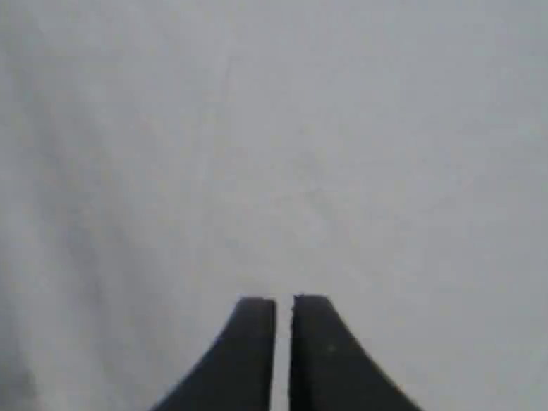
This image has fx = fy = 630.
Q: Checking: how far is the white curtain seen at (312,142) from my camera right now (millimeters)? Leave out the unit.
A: 763
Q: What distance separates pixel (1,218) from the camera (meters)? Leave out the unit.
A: 0.856
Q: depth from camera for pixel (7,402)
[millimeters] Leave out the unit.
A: 828
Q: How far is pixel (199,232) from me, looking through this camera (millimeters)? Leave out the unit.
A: 789
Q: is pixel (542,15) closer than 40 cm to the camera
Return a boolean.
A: false
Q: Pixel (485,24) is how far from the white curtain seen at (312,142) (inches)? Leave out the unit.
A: 9.4
